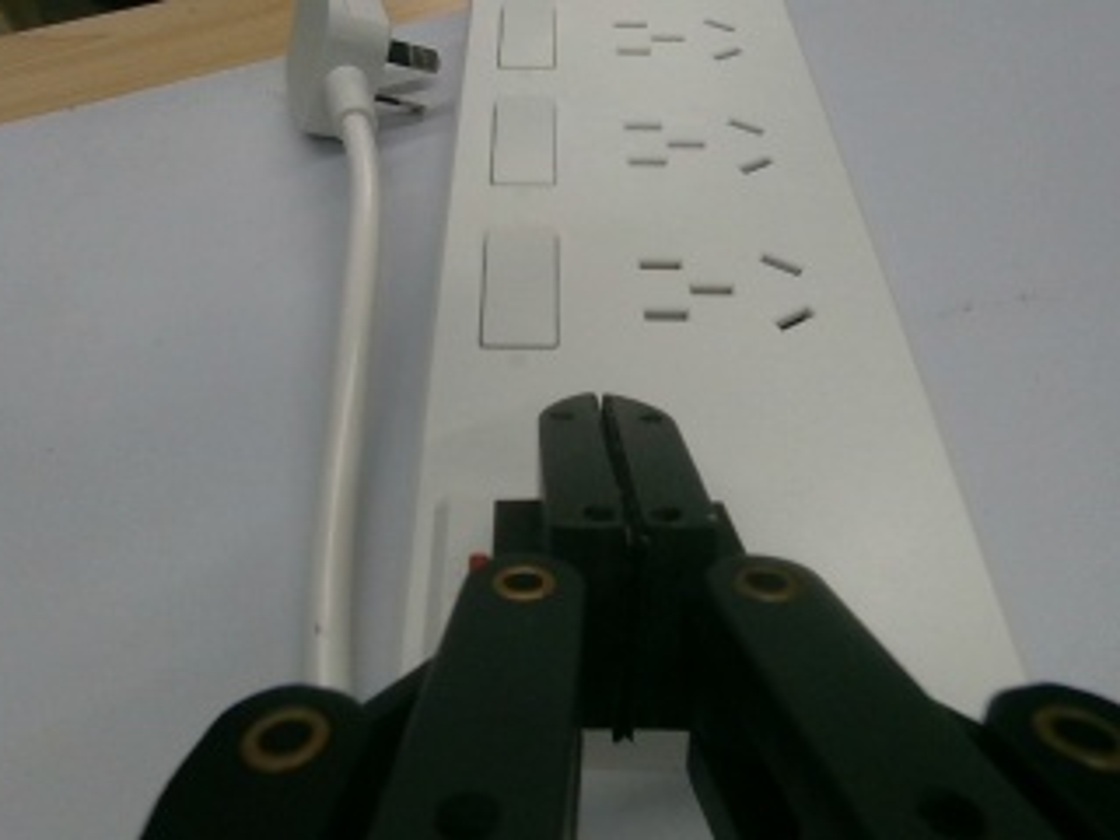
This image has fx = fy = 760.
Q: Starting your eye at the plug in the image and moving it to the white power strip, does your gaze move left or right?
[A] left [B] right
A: [B]
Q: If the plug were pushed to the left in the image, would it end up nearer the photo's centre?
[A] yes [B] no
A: [B]
